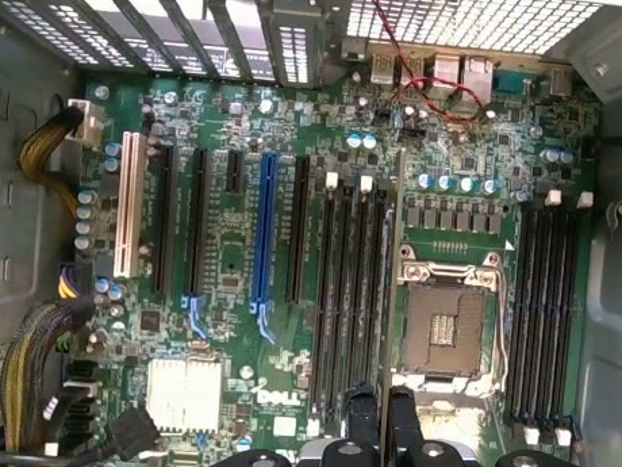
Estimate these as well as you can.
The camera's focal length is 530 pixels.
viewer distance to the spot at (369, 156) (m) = 0.33
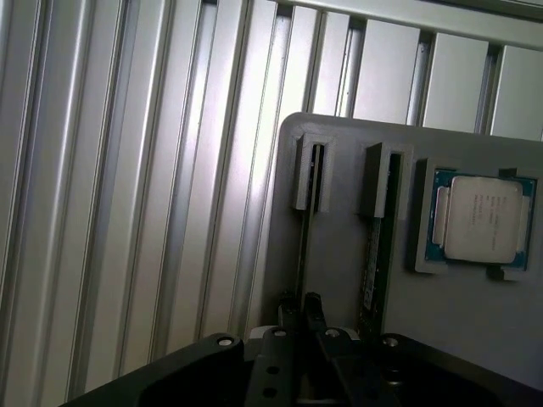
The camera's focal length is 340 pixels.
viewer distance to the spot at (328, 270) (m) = 0.17
